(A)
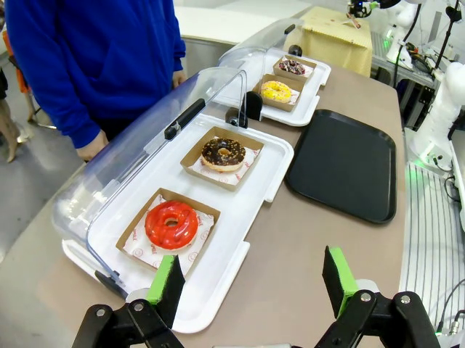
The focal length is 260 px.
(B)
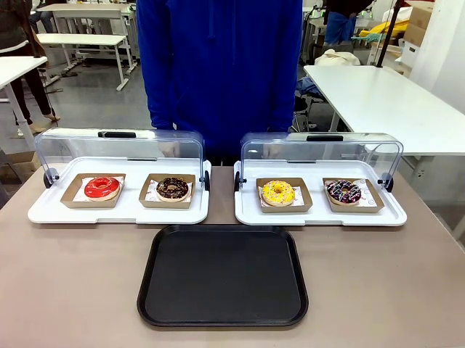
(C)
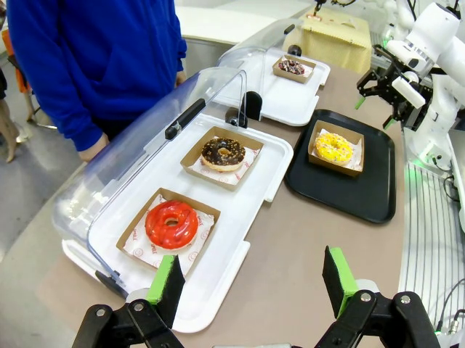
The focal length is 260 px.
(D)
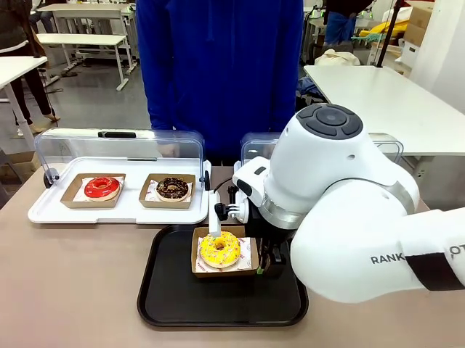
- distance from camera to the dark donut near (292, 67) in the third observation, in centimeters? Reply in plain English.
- Judging by eye, the dark donut near (292, 67) in the third observation is 85.7 cm from the camera.
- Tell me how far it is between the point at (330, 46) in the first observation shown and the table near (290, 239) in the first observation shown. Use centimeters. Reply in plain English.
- The point at (330, 46) in the first observation shown and the table near (290, 239) in the first observation shown sit about 110.5 cm from each other.
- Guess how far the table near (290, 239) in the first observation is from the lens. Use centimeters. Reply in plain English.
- The range from the camera to the table near (290, 239) in the first observation is 46.4 cm.
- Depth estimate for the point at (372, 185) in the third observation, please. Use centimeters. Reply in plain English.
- The z-distance from the camera to the point at (372, 185) in the third observation is 56.0 cm.
